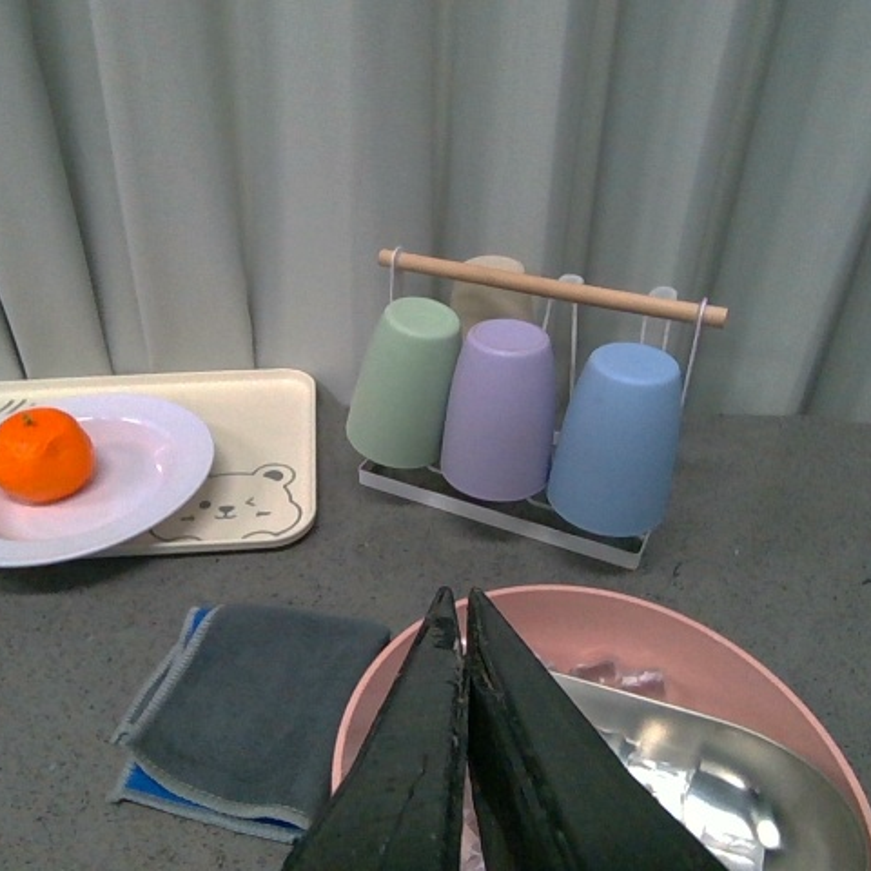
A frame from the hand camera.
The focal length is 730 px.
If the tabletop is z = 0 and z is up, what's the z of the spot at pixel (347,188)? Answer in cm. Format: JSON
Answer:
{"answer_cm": 21.2}
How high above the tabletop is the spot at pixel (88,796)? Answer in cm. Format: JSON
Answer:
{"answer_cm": 0.0}
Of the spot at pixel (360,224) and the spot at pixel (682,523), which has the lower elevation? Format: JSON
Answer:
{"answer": "spot at pixel (682,523)"}
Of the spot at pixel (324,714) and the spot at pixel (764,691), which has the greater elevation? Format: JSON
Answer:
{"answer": "spot at pixel (764,691)"}
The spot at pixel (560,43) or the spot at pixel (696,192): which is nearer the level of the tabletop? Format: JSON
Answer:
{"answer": "spot at pixel (696,192)"}
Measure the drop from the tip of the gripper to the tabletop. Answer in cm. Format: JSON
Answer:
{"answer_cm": 28.0}
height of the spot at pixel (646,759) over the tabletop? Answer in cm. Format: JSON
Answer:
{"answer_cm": 8.9}
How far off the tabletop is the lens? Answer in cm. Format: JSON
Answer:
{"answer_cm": 35.2}
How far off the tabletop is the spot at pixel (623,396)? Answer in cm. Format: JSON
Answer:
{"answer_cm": 15.2}
